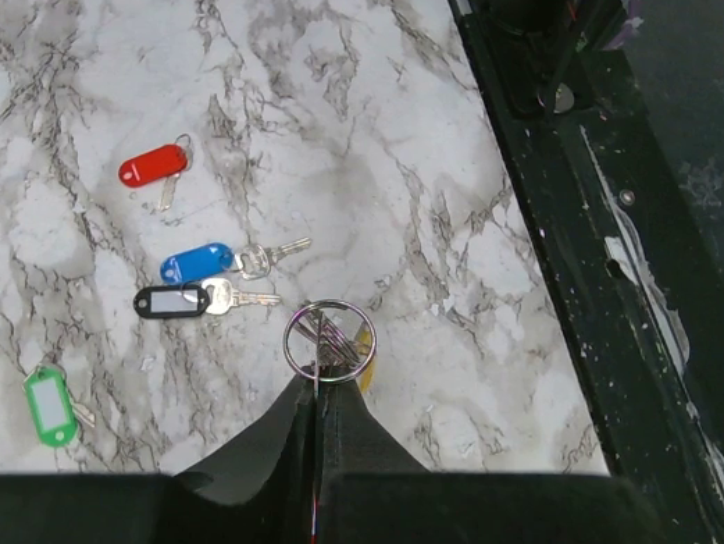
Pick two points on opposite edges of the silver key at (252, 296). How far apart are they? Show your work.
Real size ≈ 4.5 cm
Edge pixels: (210, 296), (278, 296)
Size in the image = 278 - 210 = 68 px
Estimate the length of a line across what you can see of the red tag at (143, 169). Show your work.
Real size ≈ 4.9 cm
Edge pixels: (119, 179), (185, 153)
Size in the image = sqrt((185 - 119)^2 + (179 - 153)^2) = 71 px
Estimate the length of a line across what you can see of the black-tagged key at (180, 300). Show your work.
Real size ≈ 5.0 cm
Edge pixels: (133, 304), (210, 299)
Size in the image = sqrt((210 - 133)^2 + (304 - 299)^2) = 77 px
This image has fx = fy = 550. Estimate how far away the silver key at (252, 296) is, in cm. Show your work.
Depth = focal length * real size / size in the image = 550 * 4.5 / 68 = 36.4 cm
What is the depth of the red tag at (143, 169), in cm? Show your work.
Depth = focal length * real size / size in the image = 550 * 4.9 / 71 = 38.0 cm
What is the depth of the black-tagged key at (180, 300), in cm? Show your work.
Depth = focal length * real size / size in the image = 550 * 5.0 / 77 = 35.7 cm
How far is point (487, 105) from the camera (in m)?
0.436
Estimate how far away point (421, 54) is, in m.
0.440
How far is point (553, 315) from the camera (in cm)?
37.7
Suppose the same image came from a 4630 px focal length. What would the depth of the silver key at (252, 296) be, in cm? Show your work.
Depth = focal length * real size / size in the image = 4630 * 4.5 / 68 = 306.4 cm
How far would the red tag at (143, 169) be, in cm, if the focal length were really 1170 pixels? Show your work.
Depth = focal length * real size / size in the image = 1170 * 4.9 / 71 = 80.7 cm
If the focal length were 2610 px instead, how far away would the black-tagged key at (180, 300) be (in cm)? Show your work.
Depth = focal length * real size / size in the image = 2610 * 5.0 / 77 = 169.5 cm
